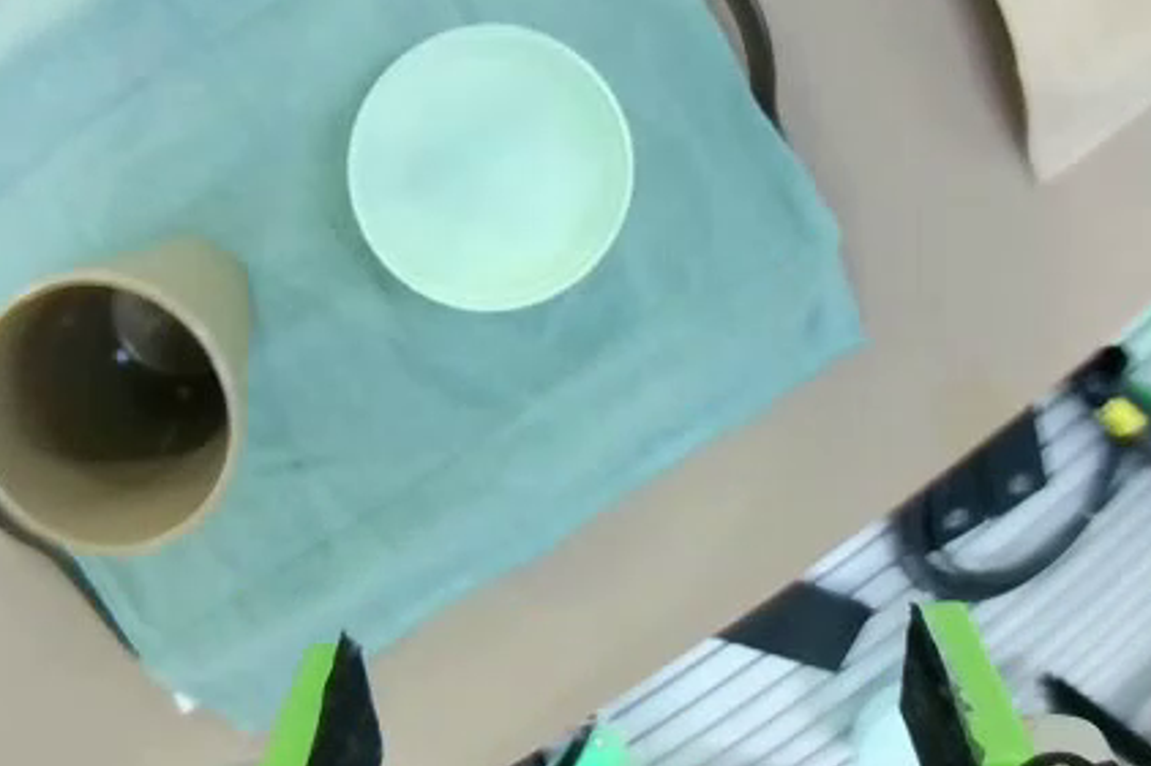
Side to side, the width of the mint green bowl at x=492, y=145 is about 11.3 cm.
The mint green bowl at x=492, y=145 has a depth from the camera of 39.3 cm.
